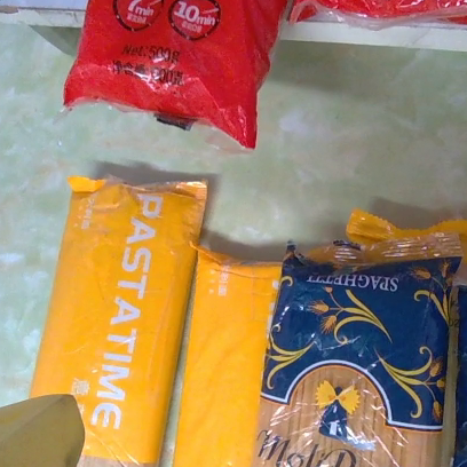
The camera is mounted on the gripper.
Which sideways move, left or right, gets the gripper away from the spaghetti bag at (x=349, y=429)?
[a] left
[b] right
a

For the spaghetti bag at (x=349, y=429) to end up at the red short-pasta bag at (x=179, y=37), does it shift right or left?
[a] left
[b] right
a

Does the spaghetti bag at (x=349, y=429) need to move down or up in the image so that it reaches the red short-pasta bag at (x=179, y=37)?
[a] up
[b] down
a

